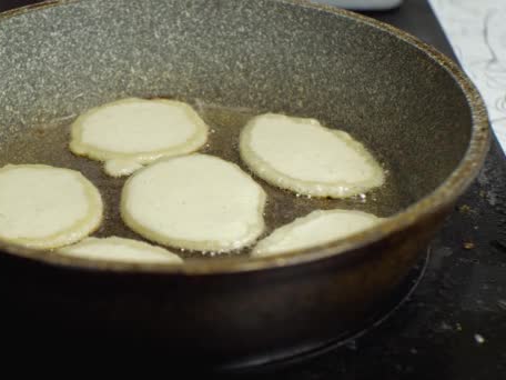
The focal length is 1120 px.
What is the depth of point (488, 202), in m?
0.559
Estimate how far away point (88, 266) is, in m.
0.414
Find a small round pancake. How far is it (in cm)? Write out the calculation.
Position in the image: (194, 203)
Opposite edges: (122, 196), (263, 210)
Size in the image = sqrt((263 - 122)^2 + (210 - 196)^2) = 142 px
True size: about 7.0 cm
Distance from the camera = focal length * true size / size in the image = 1120 * 7.0 / 142 = 55.2 cm
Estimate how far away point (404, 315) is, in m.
0.499
